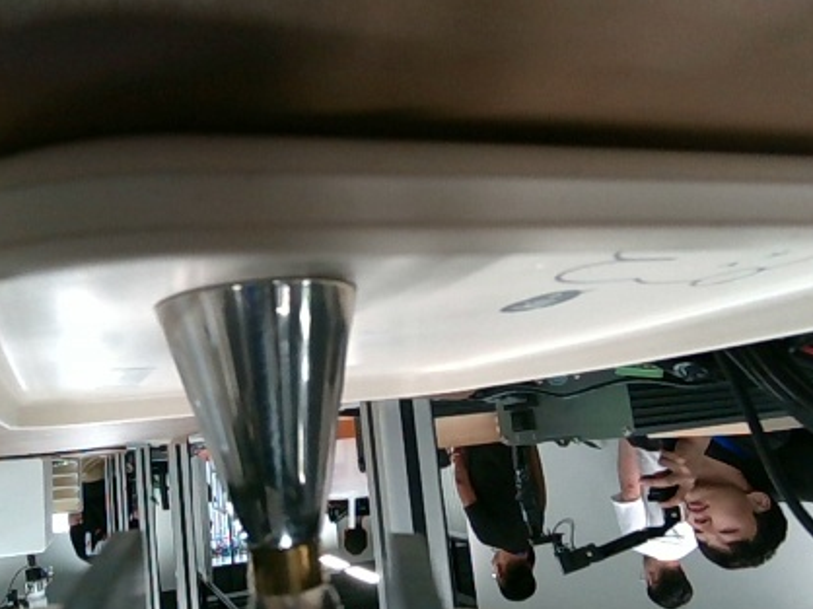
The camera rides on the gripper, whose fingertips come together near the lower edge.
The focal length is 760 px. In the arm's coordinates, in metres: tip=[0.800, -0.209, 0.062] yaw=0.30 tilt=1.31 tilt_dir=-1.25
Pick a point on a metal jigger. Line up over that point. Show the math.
Metal jigger: pixel (255, 345)
Where the gripper would land: (234, 318)
Gap right in the image ~ 0.007 m
Gap up in the image ~ 0.047 m (as if seen from straight overhead; perspective puts the point's pixel below the landing spot)
Image right, in the arm's axes = (cos(yaw), sin(yaw)) = (cos(0.30), sin(0.30)) = (0.955, 0.296)
Image up, in the arm's axes = (-sin(yaw), cos(yaw)) = (-0.296, 0.955)
Move = gap right * image right + gap up * image up = 0.007 * (0.955, 0.296) + 0.047 * (-0.296, 0.955) = (-0.007, 0.047) m
New position = tip + move = (0.800, -0.209) + (-0.007, 0.047) = (0.793, -0.162) m
Length of the move = sqrt((-0.007)**2 + 0.047**2) = 0.048 m
Lined up already (within 0.02 m)? 0.048 >= 0.02, so no
